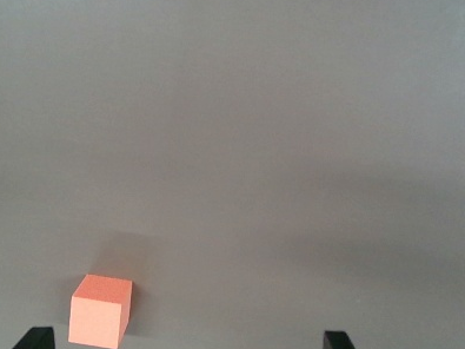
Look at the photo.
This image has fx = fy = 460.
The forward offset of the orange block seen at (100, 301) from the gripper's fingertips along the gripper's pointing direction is 360 mm.
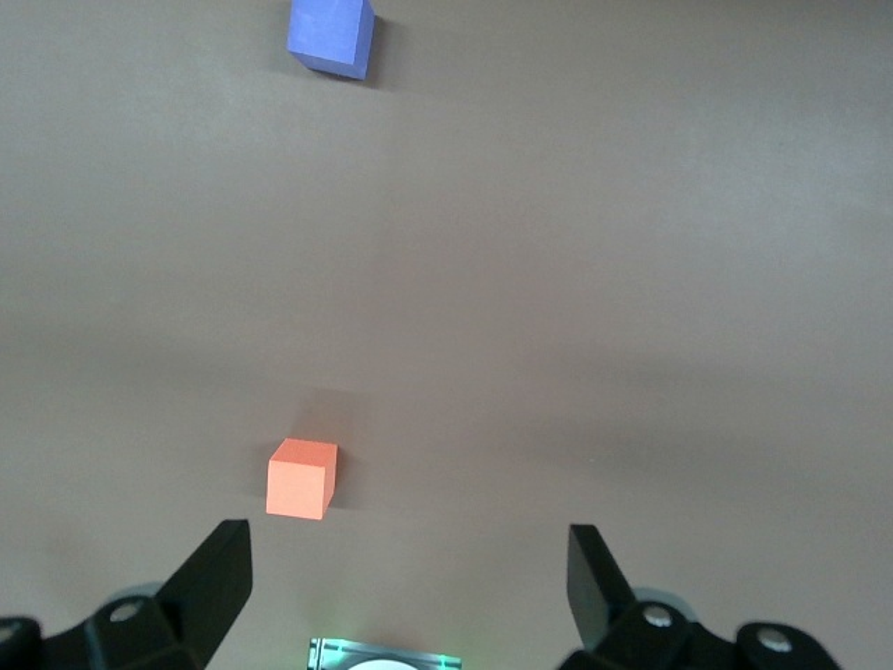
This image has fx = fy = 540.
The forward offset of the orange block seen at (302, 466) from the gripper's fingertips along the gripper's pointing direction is 391 mm.
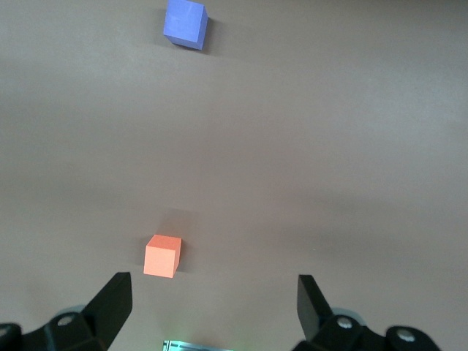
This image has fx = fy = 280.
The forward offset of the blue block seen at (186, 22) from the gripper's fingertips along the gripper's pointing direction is 344 mm.
